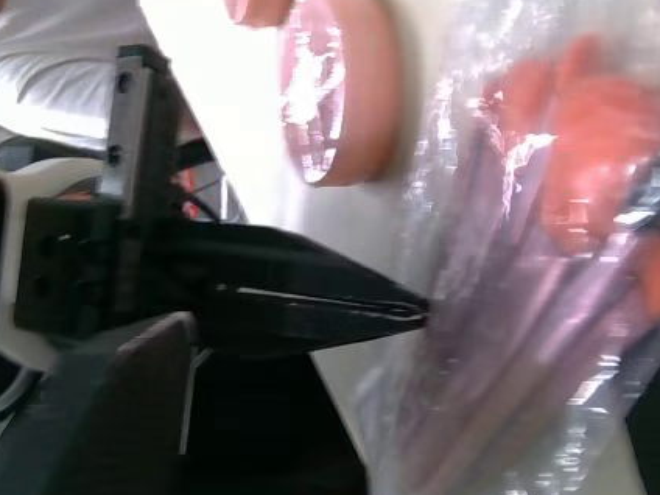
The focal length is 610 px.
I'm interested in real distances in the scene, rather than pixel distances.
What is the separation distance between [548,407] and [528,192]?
0.03m

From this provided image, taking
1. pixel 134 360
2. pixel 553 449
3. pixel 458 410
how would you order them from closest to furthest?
1. pixel 134 360
2. pixel 553 449
3. pixel 458 410

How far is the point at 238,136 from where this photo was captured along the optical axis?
319mm

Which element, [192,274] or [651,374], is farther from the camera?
[192,274]

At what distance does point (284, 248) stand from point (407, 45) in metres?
0.07

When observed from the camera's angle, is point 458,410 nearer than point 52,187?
Yes

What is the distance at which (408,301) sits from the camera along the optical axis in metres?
0.13

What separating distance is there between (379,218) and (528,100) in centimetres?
9.4

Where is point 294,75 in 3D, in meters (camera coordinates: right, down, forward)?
(-0.010, -0.052, 0.188)

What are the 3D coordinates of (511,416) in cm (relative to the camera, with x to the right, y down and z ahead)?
(3.1, 2.9, 10.4)

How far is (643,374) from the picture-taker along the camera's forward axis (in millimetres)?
81

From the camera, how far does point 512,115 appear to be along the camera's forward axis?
0.309 feet

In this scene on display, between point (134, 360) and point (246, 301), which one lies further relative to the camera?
point (246, 301)

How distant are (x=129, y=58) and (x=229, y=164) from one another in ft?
0.61

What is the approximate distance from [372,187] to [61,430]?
13.6cm

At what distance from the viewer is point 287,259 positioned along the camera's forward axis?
0.434 ft

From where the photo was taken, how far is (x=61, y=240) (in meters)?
0.14

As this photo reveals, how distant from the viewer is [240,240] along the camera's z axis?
137 millimetres

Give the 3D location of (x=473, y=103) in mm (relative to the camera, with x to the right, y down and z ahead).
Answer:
(26, -26, 112)

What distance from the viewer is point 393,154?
173 mm

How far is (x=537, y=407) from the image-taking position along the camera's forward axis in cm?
9.8

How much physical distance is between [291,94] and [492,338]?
0.11 meters

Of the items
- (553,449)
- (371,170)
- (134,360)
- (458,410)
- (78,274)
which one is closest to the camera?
(134,360)
